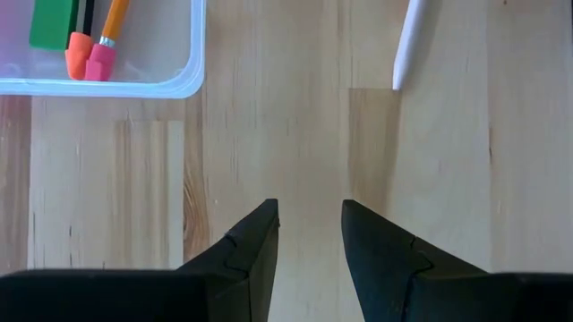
Prompt: Relative to my fingertips, how far to the side is the green eraser?
A. left 13.7 cm B. right 13.7 cm
Response: A

Prompt: To aim at the orange pencil located at (102, 58), where should the TCP go, across and up or down?
A. right 11.1 cm, then up 5.6 cm B. left 11.1 cm, then down 5.6 cm C. left 11.1 cm, then up 5.6 cm D. right 11.1 cm, then down 5.6 cm
Response: C

Prompt: In the tool frame, what's the up-or-down component of the offset to the green eraser from the tool axis?
A. up 7.7 cm B. down 7.7 cm
Response: A

